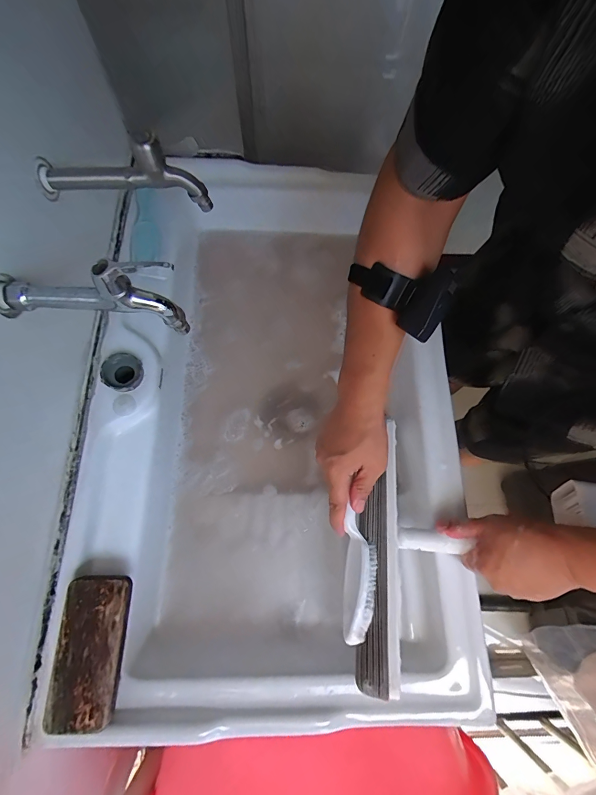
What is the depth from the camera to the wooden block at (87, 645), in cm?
36.5
